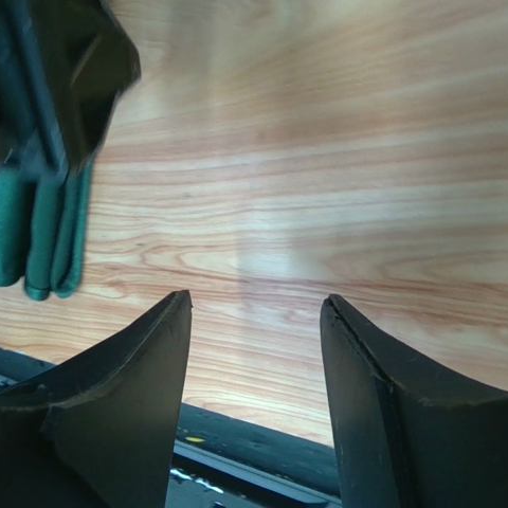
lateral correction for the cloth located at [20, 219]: Left
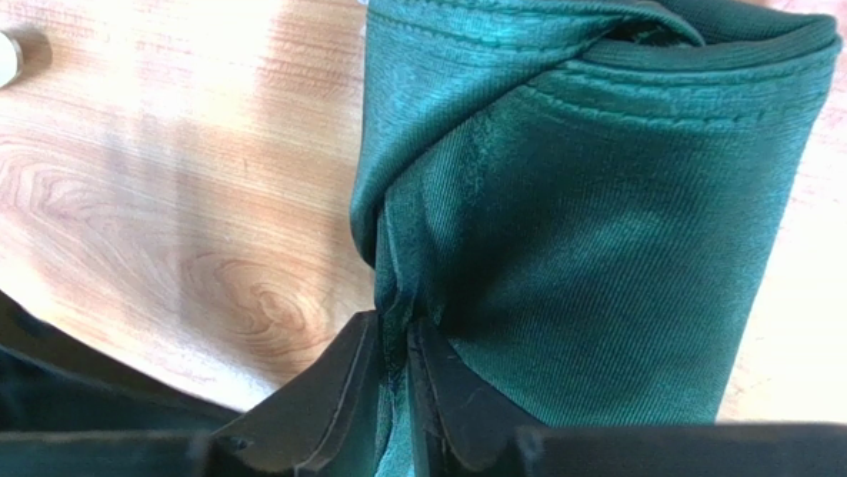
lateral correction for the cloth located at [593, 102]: Right
